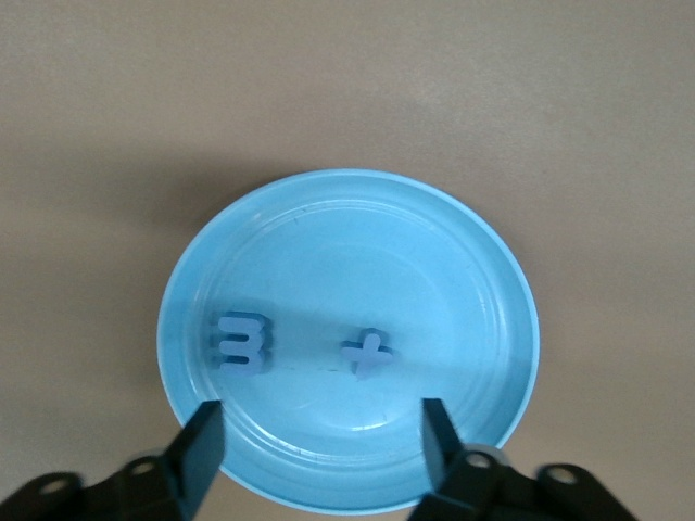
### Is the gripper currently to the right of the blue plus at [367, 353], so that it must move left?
no

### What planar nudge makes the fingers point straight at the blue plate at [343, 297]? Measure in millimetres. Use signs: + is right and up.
8, 33

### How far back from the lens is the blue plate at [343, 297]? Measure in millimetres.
228

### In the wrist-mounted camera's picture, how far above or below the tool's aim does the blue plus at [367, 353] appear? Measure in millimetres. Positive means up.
1

